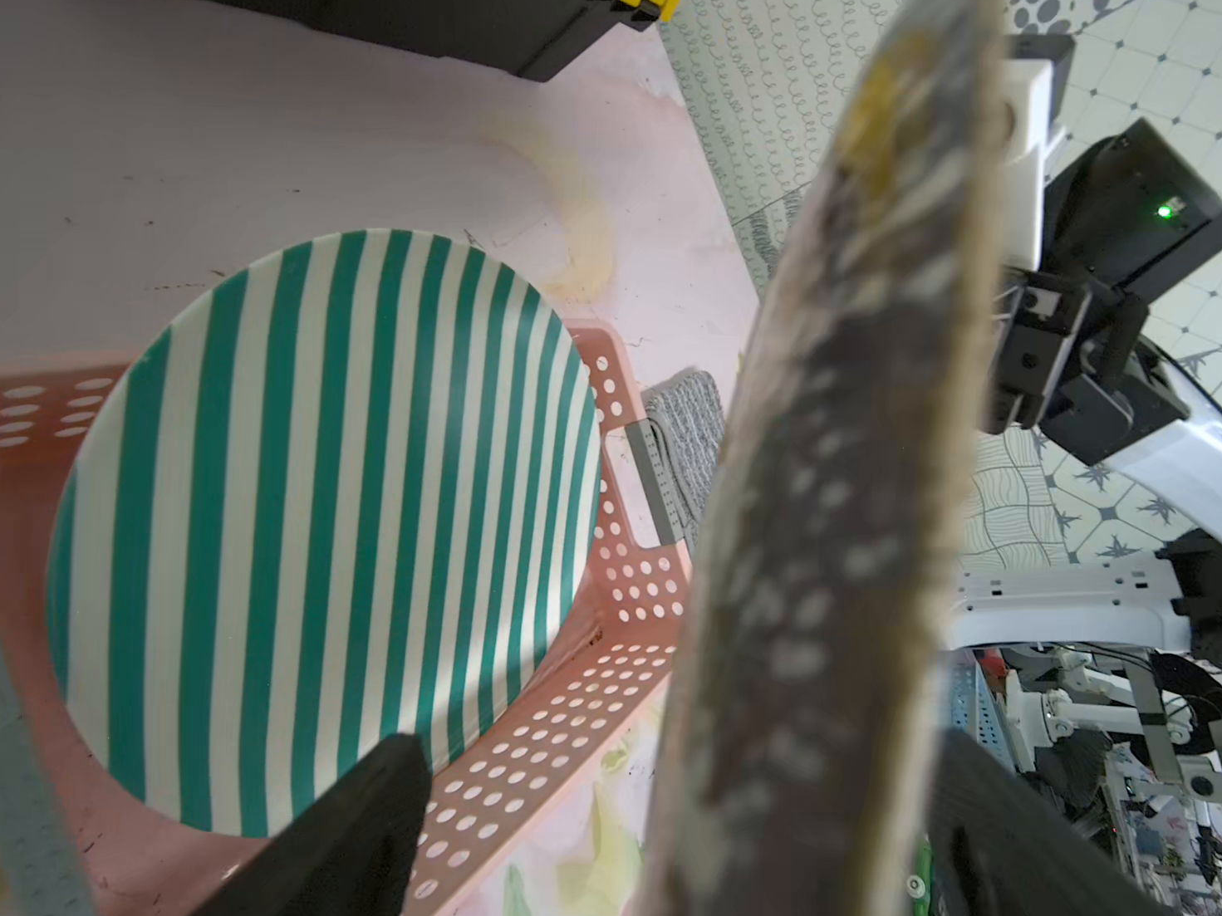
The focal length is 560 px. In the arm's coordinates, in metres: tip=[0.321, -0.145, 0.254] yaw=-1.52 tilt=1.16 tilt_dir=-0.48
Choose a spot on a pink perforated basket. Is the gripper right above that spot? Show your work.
Pink perforated basket: pixel (155, 866)
Spot straight below the gripper: (273, 745)
Error right in the picture ≈ -0.020 m
Error up in the picture ≈ -0.038 m
Picture right, in the arm's axes = (cos(yaw), sin(yaw)) = (cos(-1.52), sin(-1.52)) = (0.051, -0.999)
Picture up, in the arm's axes = (-sin(yaw), cos(yaw)) = (0.999, 0.051)
Move = error right * picture right + error up * picture up = -0.020 * (0.051, -0.999) + (-0.038) * (0.999, 0.051) = (-0.039, 0.018) m
Target = tip + move = (0.321, -0.145) + (-0.039, 0.018) = (0.282, -0.127) m
Length of the move = sqrt((-0.039)^2 + 0.018^2) = 0.043 m
Lined up (within 0.02 m)? 0.043 >= 0.02, so no
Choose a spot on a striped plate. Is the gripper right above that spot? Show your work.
Striped plate: pixel (327, 510)
Spot straight below the gripper: (273, 745)
Error right in the picture ≈ -0.012 m (measured in the arm's xy plane; from this camera angle, the point appears right of the landing spot)
Error up in the picture ≈ 0.079 m
Picture right, in the arm's axes = (cos(yaw), sin(yaw)) = (cos(-1.52), sin(-1.52)) = (0.051, -0.999)
Picture up, in the arm's axes = (-sin(yaw), cos(yaw)) = (0.999, 0.051)
Move = error right * picture right + error up * picture up = -0.012 * (0.051, -0.999) + 0.079 * (0.999, 0.051) = (0.078, 0.016) m
Target = tip + move = (0.321, -0.145) + (0.078, 0.016) = (0.399, -0.129) m
Length of the move = sqrt(0.078^2 + 0.016^2) = 0.080 m
Lined up (within 0.02 m)? 0.080 >= 0.02, so no
